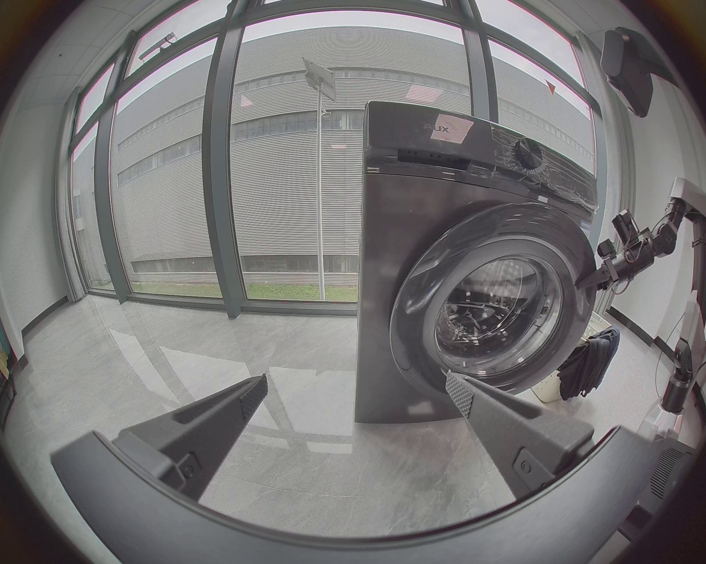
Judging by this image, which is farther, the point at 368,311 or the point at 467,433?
the point at 467,433

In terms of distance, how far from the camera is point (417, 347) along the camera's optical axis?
0.372m

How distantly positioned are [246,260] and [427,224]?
1156 mm

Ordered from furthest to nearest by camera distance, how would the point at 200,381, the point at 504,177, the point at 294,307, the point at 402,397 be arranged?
the point at 294,307
the point at 200,381
the point at 402,397
the point at 504,177

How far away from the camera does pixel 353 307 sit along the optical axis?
1.186 m

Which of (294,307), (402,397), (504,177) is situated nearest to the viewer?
(504,177)

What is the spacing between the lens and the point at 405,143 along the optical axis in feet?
0.782

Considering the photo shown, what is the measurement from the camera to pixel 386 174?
267 millimetres

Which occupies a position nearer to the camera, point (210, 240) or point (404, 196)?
point (404, 196)

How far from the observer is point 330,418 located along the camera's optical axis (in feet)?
1.900

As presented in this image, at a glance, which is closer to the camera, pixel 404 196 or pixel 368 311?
pixel 404 196

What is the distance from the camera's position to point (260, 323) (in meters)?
1.090

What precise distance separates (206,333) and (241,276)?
42.7 centimetres

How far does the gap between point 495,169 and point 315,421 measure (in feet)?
2.709

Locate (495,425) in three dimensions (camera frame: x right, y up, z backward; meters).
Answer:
(0.055, -0.056, -0.052)

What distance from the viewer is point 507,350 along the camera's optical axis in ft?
1.318

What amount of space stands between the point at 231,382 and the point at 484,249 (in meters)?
0.973

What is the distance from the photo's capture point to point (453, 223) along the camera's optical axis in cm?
29.1

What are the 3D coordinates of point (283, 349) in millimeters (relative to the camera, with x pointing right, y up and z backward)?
(-343, -337, -897)

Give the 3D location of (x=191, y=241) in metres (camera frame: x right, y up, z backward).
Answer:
(-1.102, 0.277, -1.054)

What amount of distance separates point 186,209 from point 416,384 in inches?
60.92

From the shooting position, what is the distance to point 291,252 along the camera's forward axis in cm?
110.5

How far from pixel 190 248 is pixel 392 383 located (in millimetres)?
1458
